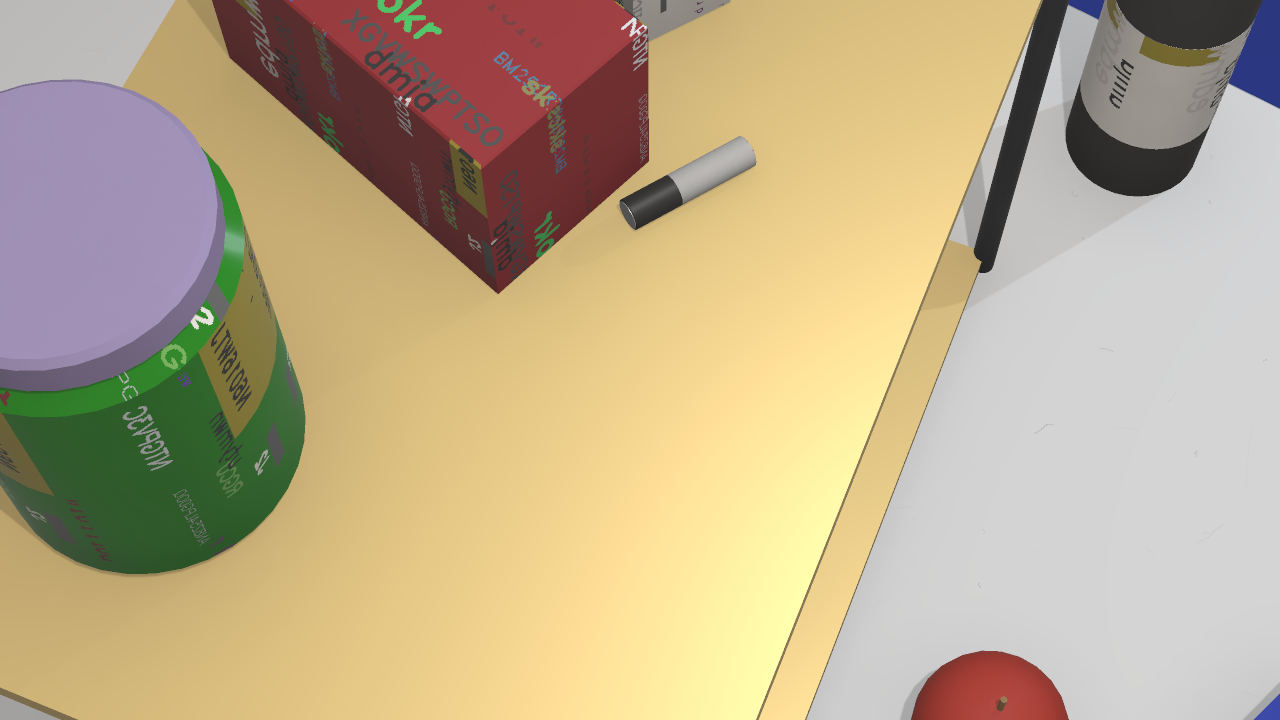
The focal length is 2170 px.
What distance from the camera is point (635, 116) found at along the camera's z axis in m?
0.650

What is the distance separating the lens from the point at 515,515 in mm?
628

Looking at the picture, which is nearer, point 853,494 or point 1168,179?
point 853,494

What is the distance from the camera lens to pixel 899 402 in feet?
3.021

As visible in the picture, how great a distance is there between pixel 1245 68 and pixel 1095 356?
1.017 meters

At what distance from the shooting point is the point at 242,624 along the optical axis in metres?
0.614

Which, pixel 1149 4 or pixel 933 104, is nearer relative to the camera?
pixel 933 104

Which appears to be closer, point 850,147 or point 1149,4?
point 850,147

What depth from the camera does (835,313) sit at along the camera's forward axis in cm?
65.7

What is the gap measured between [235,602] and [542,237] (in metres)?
0.142

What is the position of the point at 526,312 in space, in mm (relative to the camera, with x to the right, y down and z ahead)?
(-34, -14, 658)

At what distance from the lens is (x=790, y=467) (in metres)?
0.634

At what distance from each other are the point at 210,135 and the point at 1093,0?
135.2 centimetres

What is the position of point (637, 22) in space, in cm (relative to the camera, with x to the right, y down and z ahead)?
(-0.1, -9.6, 61.5)

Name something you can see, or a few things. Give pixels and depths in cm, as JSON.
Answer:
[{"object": "battery", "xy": [687, 182], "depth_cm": 66.6}]

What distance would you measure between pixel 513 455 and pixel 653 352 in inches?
2.09

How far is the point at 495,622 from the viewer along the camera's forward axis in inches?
24.16

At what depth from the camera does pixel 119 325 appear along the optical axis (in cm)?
50.9
